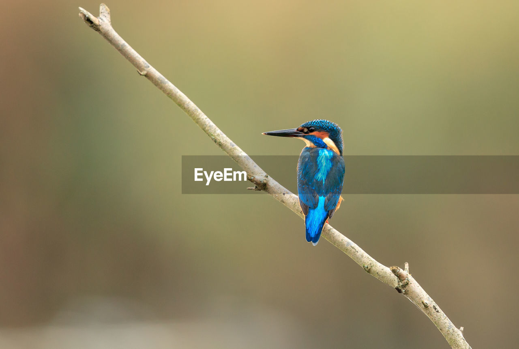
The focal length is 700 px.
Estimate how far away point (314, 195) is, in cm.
64.1
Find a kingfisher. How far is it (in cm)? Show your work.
Location: (318, 172)
Edge pixels: (316, 120), (316, 244)
Apparent size = 244 − 120 = 124 px
Real size ≈ 11.8 cm
Depth = focal length × real size ÷ apparent size = 700 × 11.8 ÷ 124 = 66.6 cm
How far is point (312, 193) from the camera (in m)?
0.65
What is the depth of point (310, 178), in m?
0.66
